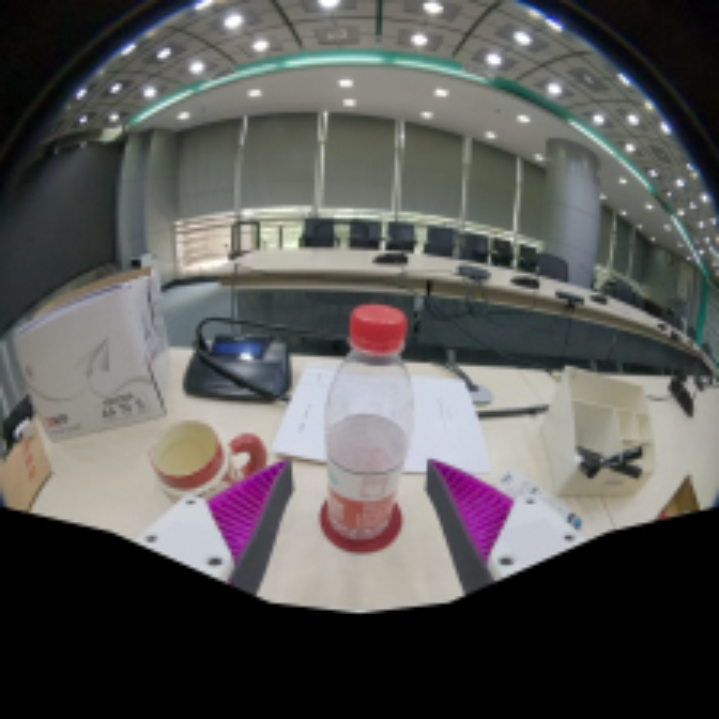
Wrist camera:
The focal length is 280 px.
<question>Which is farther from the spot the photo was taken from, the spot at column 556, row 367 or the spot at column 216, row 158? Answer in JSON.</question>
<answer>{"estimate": "spot at column 216, row 158"}</answer>
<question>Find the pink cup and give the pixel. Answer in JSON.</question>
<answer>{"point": [200, 460]}</answer>
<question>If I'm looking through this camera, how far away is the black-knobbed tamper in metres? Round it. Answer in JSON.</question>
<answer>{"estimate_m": null}</answer>
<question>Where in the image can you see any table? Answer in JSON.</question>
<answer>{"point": [508, 450]}</answer>
